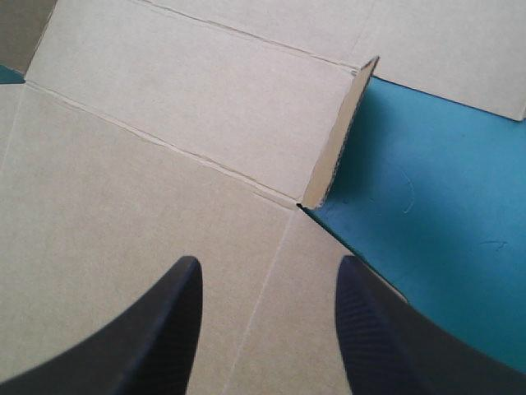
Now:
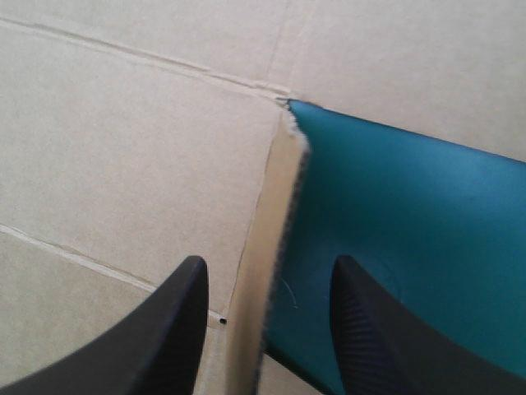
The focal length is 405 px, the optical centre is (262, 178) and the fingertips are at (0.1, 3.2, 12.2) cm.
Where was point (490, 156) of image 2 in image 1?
[476, 110]
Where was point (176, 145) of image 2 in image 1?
[284, 96]
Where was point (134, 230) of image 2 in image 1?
[248, 147]
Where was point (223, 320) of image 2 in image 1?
[298, 204]
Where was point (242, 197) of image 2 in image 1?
[321, 129]
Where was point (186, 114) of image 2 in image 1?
[293, 78]
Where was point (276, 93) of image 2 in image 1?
[352, 68]
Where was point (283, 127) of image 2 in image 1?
[355, 80]
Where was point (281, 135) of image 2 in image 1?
[352, 86]
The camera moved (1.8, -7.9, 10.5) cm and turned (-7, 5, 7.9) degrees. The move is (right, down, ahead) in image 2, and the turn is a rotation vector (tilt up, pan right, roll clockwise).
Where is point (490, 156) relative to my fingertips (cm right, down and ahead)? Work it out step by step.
Same point in image 1: (476, 110)
Lens distortion: small
Corrected for the turn = (476, 110) rotated by (7, -5, -7.9) degrees = (424, 35)
Disparity in y = 35 - 156 = -121 px
Pixels from centre = 35 - 178 = -143 px
Depth = (focal length * move down - pixels from centre * move ahead) / disparity = (405 * (-7.9) - (-143) * 10.5) / (-121) = (-3199.5 - (-1501.5)) / (-121) = -1698 / (-121) = 14.0 cm
Right of the camera = (x - centre x) * depth / focal length = (490 - 262) * 14.0 / 405 = 7.9 cm
Down from the camera = (y - centre y) * depth / focal length = (156 - 178) * 14.0 / 405 = -0.8 cm
Offset = (right, down, depth) - fingertips = (7.9, -0.8, 14.0) - (0.1, 3.2, 12.2) = (7.8, -4.0, 1.8) cm
Between the fingers? no
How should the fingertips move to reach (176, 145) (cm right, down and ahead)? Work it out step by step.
Same point in image 1: (284, 96)
Lens distortion: small
Corrected for the turn = (284, 96) rotated by (7, -5, -7.9) degrees = (233, 43)
Disparity in y = 43 - 145 = -102 px
Pixels from centre = 43 - 178 = -135 px
Depth = (focal length * move down - pixels from centre * move ahead) / disparity = (405 * (-7.9) - (-135) * 10.5) / (-102) = (-3199.5 - (-1417.5)) / (-102) = -1782 / (-102) = 17.5 cm
Right of the camera = (x - centre x) * depth / focal length = (176 - 262) * 17.5 / 405 = -3.7 cm
Down from the camera = (y - centre y) * depth / focal length = (145 - 178) * 17.5 / 405 = -1.4 cm
Offset = (right, down, depth) - fingertips = (-3.7, -1.4, 17.5) - (0.1, 3.2, 12.2) = (-3.8, -4.6, 5.3) cm
Between the fingers? no
